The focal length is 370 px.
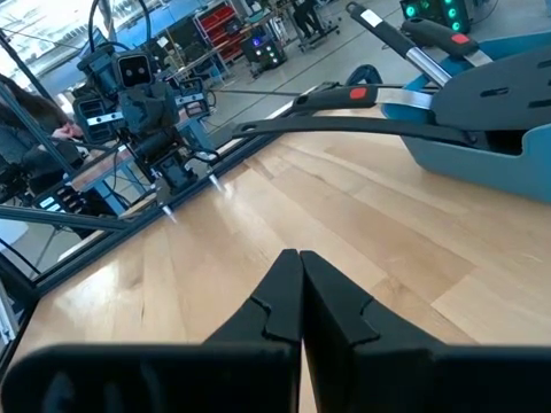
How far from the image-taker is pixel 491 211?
0.309m

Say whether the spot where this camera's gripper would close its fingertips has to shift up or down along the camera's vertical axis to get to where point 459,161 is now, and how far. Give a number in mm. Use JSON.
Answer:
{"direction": "up", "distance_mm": 59}

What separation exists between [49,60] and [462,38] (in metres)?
4.388

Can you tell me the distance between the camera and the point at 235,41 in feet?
16.046

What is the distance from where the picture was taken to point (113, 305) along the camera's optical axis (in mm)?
514

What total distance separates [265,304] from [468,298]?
0.231 meters

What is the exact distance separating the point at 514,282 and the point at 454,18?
11.827ft

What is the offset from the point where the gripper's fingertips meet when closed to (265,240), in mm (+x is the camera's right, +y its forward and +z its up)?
(-20, 345, -23)

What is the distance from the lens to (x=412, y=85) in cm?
40.6

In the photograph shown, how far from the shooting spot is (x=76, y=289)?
632 millimetres

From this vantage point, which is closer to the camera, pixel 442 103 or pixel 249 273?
pixel 442 103

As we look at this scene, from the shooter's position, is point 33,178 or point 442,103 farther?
point 33,178

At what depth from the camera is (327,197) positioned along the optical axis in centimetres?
46.0

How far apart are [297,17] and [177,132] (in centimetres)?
520.1

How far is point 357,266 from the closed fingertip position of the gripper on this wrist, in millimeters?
239

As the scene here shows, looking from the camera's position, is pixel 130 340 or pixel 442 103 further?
pixel 130 340

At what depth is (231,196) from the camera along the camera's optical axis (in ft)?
2.037

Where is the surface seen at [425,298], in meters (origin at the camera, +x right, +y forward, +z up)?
(0.109, 0.273, -0.067)

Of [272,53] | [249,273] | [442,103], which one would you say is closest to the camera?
[442,103]

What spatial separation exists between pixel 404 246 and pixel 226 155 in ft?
1.650

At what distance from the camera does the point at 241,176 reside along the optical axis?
2.221 feet

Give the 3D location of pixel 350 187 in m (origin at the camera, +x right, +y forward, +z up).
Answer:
(0.091, 0.454, 0.023)

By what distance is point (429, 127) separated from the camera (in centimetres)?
34.6

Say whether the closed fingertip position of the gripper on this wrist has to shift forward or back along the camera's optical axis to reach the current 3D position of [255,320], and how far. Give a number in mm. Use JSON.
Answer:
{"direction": "back", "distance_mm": 44}

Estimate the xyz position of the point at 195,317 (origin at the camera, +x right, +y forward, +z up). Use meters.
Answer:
(-0.085, 0.395, -0.118)

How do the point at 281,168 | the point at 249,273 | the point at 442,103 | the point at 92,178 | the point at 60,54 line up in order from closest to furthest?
the point at 442,103 → the point at 249,273 → the point at 281,168 → the point at 92,178 → the point at 60,54

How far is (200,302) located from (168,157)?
1.215 feet
